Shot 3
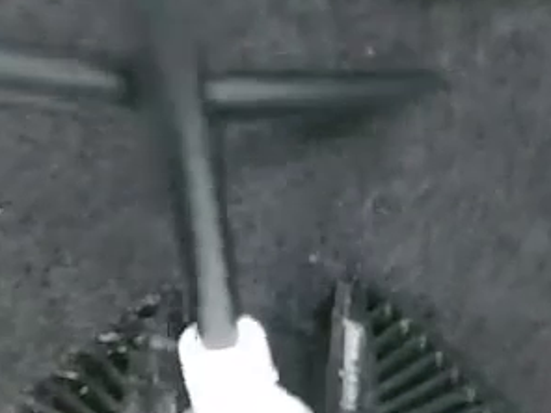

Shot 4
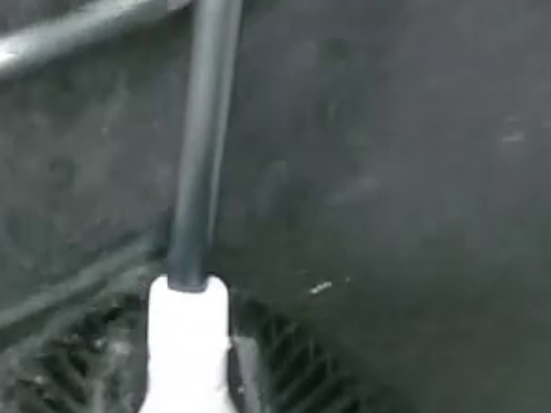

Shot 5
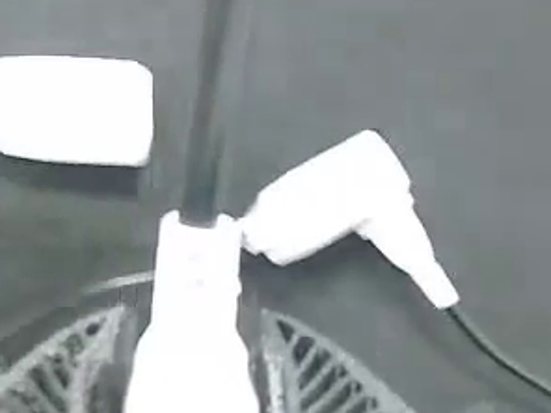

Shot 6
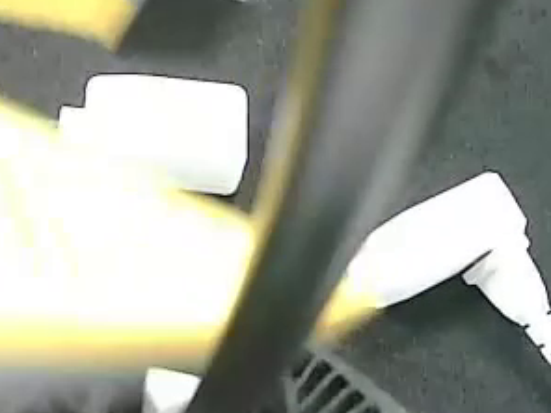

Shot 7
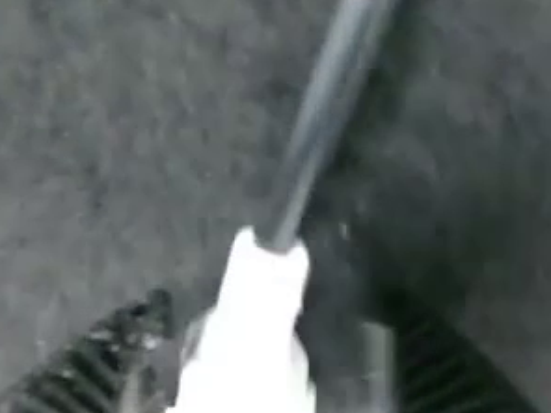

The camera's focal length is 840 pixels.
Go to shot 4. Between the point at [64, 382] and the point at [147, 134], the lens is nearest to the point at [64, 382].
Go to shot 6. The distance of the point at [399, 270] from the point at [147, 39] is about 15.0 cm.
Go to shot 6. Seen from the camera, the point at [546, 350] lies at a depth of 26.5 cm.
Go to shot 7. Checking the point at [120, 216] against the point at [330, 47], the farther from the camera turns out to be the point at [120, 216].
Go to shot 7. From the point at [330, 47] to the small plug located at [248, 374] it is 4.8 cm.
